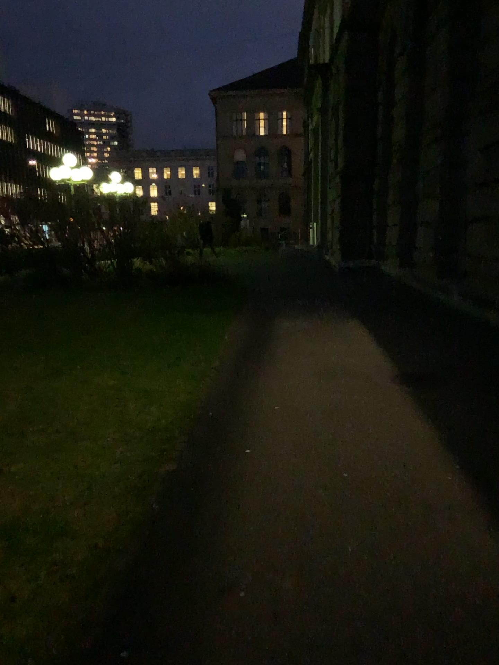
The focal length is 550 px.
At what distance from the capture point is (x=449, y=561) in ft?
7.80

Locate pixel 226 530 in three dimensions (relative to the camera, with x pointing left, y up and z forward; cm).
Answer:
(11, -99, 267)

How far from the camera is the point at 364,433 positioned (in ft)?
12.3

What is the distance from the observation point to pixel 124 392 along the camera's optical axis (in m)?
4.65

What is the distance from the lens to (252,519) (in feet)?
9.04

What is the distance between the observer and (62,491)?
3043 mm

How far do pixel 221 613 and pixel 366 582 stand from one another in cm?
61

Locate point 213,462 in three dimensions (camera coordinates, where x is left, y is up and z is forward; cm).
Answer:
(22, -85, 341)

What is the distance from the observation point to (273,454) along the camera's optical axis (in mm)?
3492

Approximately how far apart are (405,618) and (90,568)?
1.31 metres

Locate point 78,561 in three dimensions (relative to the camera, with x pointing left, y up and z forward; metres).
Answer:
(0.75, -1.04, 2.44)

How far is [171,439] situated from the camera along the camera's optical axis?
3766 mm

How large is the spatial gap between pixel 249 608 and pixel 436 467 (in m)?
1.55

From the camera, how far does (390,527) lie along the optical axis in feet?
8.68

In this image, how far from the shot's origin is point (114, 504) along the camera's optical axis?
9.60ft

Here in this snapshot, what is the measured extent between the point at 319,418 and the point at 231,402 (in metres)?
0.77
